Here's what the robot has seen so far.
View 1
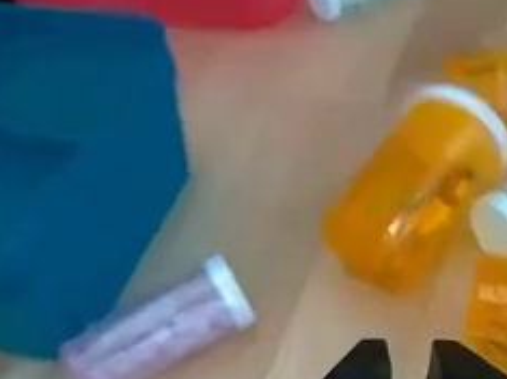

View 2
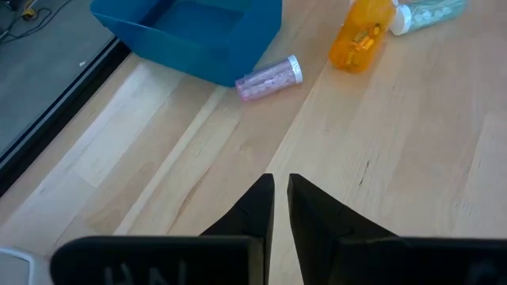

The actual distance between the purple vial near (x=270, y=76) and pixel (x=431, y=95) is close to 14.4 cm.
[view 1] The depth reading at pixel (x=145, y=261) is 28.5 cm.
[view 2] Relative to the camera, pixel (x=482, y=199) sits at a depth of 18.1 cm.
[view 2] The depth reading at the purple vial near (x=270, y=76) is 24.4 cm.
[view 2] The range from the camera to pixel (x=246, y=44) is 24.1 cm.
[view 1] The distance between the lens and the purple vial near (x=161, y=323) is 23.5 cm.
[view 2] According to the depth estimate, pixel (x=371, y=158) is 21.0 cm from the camera.
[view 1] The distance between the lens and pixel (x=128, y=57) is 29.6 cm.
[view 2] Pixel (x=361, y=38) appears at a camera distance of 23.4 cm.
